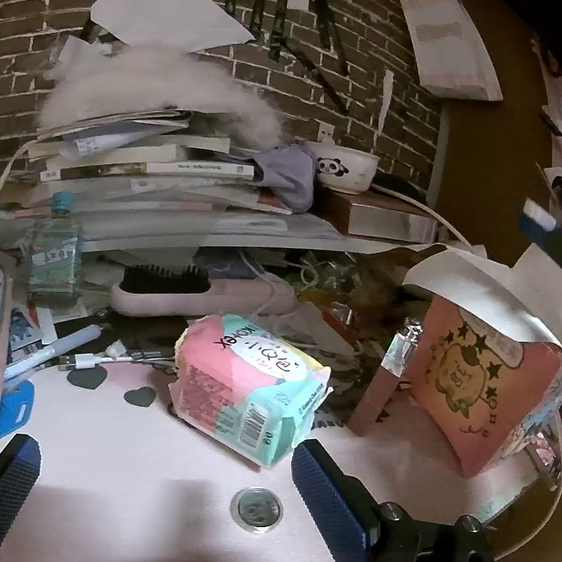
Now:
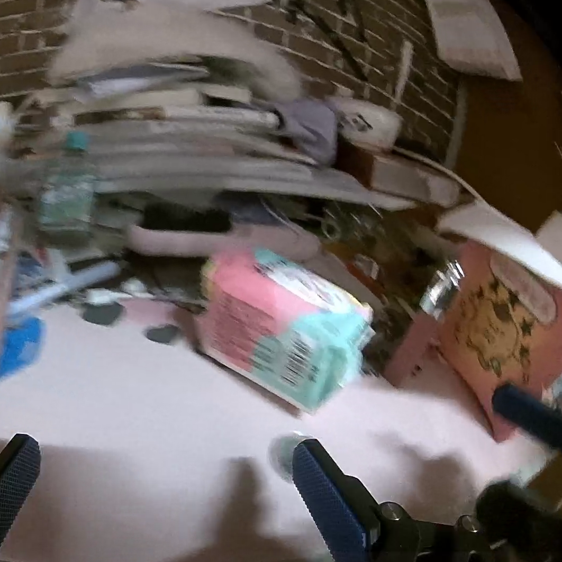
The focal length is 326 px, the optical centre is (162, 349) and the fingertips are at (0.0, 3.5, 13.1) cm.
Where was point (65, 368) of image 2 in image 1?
[54, 428]
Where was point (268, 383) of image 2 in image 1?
[230, 443]
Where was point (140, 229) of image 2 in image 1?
[122, 291]
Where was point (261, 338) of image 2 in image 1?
[222, 407]
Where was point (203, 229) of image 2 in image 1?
[180, 291]
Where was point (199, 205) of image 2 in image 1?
[177, 264]
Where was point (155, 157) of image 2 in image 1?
[137, 216]
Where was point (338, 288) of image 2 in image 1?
[299, 352]
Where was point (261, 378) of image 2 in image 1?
[224, 439]
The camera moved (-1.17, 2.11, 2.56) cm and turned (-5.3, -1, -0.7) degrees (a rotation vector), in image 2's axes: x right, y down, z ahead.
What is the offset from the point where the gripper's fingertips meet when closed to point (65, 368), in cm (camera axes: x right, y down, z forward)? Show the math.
Match in image 1: (54, 428)
Lens distortion: too large to triangulate
Estimated depth ≈ 17.1 cm
Right of the camera ≈ -5.3 cm
Down from the camera ≈ 1.0 cm
Offset = (right, down, depth) − fingertips = (-5.3, 1.0, 17.1) − (0.0, 3.5, 13.1) = (-5.3, -2.5, 4.0) cm
Is that point where the fingertips would close? no
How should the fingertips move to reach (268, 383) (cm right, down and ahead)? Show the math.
Match in image 1: (230, 443)
Lens distortion: small
Without the rotation = (230, 443) rotated by (5.3, 1, 0.7) degrees = (233, 412)
Parallax in x = 233 − 268 = -35 px
Pixels from centre = 233 − 162 = 71 px
Depth = (focal length × move right − pixels from centre × move ahead) ÷ parallax = (326 × (-1.17) − 71 × 2.56) ÷ (-35) = (-381.42 − 181.76) ÷ (-35) = -563.18 ÷ (-35) = 16.1 cm
Right of the camera ≈ 5.4 cm
Down from the camera ≈ 1.7 cm
Offset = (right, down, depth) − fingertips = (5.4, 1.7, 16.1) − (0.0, 3.5, 13.1) = (5.4, -1.8, 3.0) cm
Is that point where the fingertips would close? no
